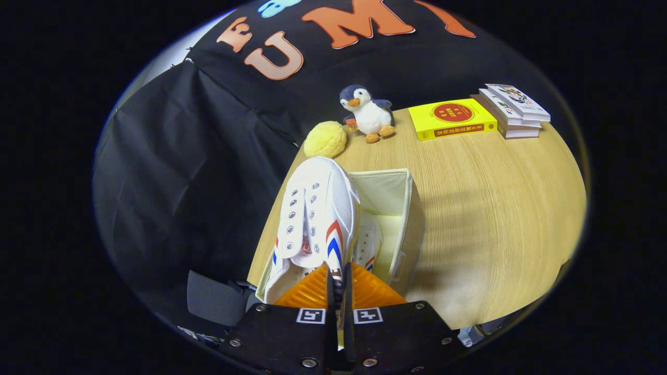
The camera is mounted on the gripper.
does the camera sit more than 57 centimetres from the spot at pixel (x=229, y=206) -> Yes.
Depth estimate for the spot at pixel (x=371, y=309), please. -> It's roughly 7 centimetres from the lens.
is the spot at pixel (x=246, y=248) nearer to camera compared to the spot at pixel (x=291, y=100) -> No.
